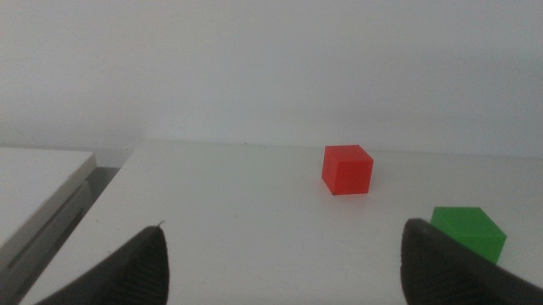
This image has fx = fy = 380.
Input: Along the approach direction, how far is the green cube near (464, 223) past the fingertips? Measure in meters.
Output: Looks like 0.244 meters.
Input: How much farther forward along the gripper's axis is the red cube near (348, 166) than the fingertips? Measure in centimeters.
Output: 37.0 centimeters forward.
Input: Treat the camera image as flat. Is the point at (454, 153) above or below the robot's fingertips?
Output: The point at (454, 153) appears above the robot's fingertips in the camera image.
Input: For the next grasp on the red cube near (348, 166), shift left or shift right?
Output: Right, judging by the image.
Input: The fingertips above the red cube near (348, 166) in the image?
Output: No.
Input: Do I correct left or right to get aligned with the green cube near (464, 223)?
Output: right
